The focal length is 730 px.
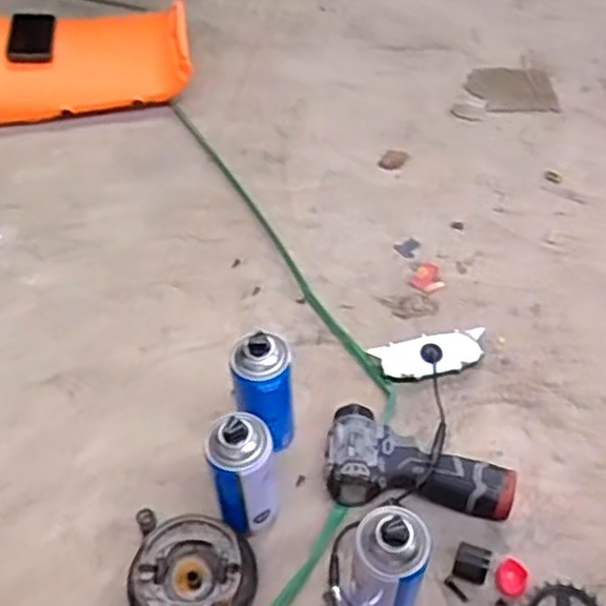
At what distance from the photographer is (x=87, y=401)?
0.906 metres

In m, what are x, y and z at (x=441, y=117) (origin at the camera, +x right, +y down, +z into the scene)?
(0.242, -0.325, 1.277)

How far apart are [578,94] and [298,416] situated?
866 millimetres

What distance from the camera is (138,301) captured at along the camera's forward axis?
1.010 metres

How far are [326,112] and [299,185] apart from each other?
216 mm

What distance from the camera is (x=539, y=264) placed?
1.050 meters

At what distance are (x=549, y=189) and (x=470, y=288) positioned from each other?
258 millimetres

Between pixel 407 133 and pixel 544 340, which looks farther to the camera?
pixel 407 133

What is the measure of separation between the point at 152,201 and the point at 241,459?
0.569 m

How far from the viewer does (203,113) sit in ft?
4.262

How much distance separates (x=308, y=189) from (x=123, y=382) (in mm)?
434

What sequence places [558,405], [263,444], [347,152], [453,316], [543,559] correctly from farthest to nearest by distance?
[347,152]
[453,316]
[558,405]
[543,559]
[263,444]

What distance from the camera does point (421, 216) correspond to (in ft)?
3.631

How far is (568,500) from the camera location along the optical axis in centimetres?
80.7

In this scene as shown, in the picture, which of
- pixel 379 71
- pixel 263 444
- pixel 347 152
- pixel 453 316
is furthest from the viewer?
pixel 379 71

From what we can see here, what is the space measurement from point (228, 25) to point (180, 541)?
1106 mm

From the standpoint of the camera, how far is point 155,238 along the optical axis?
3.558 ft

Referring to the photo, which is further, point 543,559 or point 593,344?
point 593,344

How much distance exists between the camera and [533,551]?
0.772 m

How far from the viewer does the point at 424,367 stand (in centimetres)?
90.6

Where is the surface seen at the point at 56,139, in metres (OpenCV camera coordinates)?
(-0.420, -0.279, 1.236)

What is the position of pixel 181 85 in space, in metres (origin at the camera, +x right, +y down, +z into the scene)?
(-0.215, -0.385, 1.289)

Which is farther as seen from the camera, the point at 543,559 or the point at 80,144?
the point at 80,144
